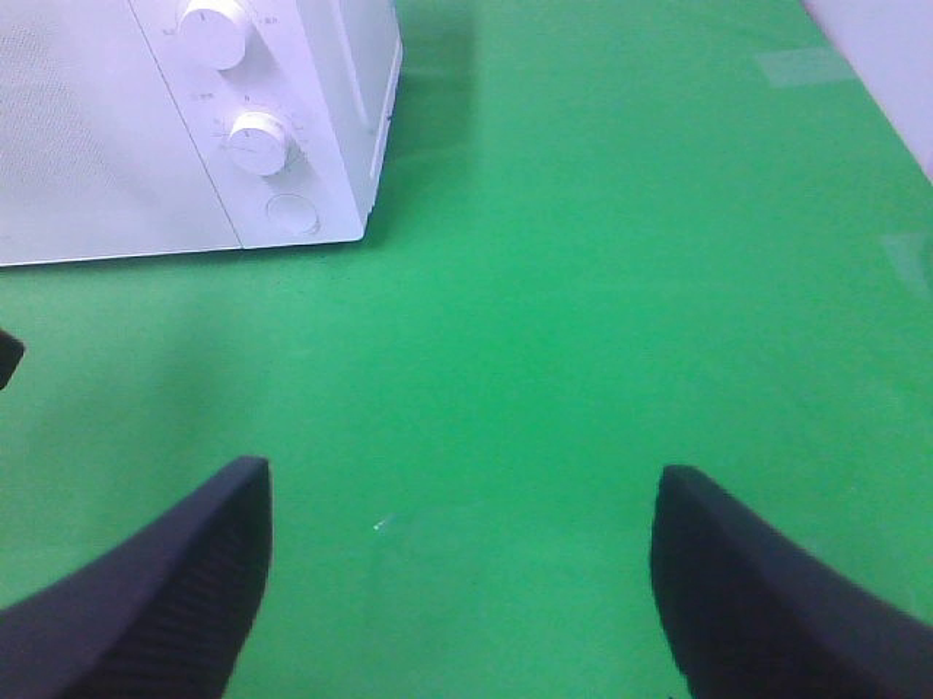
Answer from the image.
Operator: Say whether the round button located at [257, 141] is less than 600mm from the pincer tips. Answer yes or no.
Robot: yes
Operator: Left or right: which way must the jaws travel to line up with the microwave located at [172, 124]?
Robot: Left, that's it.
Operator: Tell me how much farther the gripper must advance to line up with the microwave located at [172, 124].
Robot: Roughly 37.7cm.
